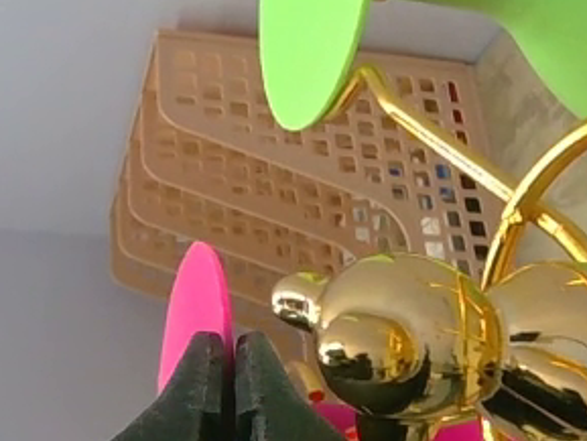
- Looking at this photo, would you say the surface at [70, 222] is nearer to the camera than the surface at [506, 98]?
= No
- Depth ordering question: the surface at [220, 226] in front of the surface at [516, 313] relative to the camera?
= No
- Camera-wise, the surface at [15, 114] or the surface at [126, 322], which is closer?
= surface at [15, 114]
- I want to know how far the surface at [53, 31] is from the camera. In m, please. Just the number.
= 0.621
